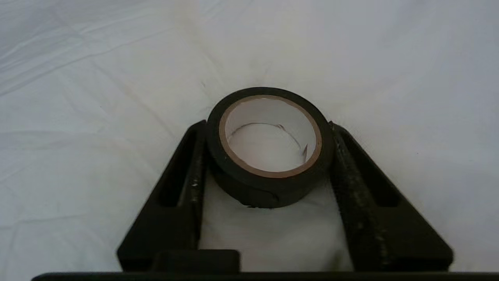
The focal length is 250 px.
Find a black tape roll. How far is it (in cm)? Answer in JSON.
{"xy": [262, 188], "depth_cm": 9.0}
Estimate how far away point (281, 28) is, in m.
0.16
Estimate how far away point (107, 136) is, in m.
0.12
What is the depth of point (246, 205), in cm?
10.6
